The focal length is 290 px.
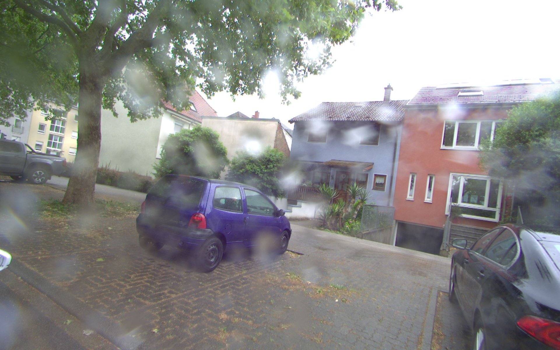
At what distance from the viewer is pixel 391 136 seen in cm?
1643

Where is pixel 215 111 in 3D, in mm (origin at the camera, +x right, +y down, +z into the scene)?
(-8196, -8484, 35750)

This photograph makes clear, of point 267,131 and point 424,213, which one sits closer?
point 424,213

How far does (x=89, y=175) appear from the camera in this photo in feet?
26.0

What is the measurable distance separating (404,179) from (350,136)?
4.01 meters

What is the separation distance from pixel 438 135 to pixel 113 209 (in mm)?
15169

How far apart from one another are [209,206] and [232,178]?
13919 mm

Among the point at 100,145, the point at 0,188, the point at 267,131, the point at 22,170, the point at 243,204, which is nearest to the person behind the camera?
the point at 243,204

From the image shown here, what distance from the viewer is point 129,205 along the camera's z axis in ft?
31.5

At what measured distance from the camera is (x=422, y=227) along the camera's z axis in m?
15.5

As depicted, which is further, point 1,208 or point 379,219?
point 379,219

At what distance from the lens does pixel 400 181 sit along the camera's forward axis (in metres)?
16.0

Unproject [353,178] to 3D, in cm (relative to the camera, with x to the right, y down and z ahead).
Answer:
(431, -26, 1728)

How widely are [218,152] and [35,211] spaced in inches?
470

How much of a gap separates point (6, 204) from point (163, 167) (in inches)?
566

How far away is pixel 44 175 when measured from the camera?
13.7 m

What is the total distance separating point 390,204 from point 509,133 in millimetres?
7343

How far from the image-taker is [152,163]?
26.1 meters

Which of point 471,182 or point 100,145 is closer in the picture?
point 100,145

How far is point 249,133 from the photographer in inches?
870

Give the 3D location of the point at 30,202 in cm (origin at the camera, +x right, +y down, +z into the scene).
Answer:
(-725, 54, 831)

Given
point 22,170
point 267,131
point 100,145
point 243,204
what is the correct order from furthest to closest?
point 267,131
point 22,170
point 100,145
point 243,204

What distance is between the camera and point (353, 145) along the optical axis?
17.5 m
